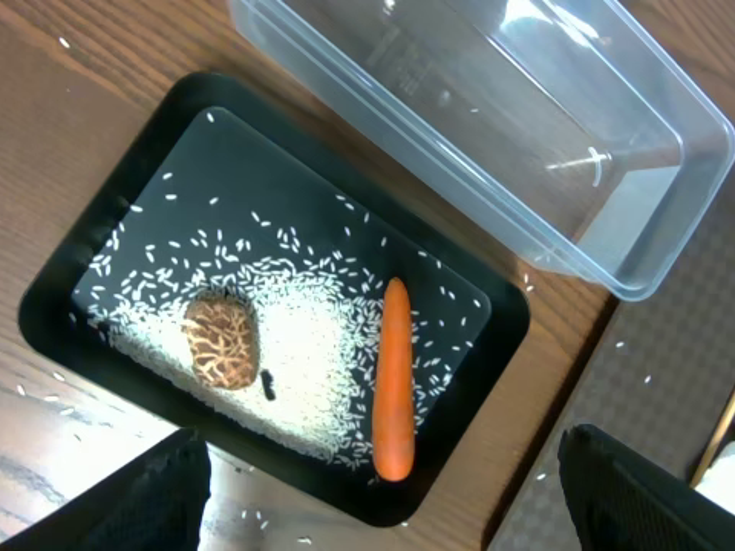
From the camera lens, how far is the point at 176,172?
1.041 feet

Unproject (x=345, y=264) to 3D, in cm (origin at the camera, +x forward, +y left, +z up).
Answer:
(34.6, 1.5, 0.8)

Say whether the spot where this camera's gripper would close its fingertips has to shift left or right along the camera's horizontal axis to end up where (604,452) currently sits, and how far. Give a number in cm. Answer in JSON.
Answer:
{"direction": "right", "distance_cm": 3.6}

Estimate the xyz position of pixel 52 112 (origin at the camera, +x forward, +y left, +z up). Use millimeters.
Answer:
(303, 188, 98)

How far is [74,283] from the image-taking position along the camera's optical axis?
1.008ft

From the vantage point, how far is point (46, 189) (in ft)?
1.00

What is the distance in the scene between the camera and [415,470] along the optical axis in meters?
0.35

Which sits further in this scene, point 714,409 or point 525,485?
point 714,409

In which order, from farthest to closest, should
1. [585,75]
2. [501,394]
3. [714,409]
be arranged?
[714,409], [501,394], [585,75]

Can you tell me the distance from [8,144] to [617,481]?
0.35 meters

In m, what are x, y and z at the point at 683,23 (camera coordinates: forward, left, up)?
(0.397, -0.261, 0.208)

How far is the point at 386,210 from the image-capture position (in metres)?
0.35

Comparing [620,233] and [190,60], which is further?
[620,233]

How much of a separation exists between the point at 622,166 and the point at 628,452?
35.9 centimetres

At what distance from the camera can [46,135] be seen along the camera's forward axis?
303mm

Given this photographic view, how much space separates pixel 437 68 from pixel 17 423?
0.36 metres

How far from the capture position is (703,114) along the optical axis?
296 millimetres

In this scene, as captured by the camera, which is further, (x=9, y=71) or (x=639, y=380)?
(x=639, y=380)

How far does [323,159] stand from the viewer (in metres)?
0.33

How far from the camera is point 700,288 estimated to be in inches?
16.34

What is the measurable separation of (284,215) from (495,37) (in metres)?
0.20

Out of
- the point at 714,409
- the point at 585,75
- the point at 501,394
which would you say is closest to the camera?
the point at 585,75

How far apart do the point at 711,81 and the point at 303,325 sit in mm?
394

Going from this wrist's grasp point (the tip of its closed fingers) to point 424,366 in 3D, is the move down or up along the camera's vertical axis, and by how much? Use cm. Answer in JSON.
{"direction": "down", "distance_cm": 3.3}

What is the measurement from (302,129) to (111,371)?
193mm

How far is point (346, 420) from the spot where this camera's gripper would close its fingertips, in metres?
0.27

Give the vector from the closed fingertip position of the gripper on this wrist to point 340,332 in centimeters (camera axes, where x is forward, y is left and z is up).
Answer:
(25.3, 2.1, -0.6)
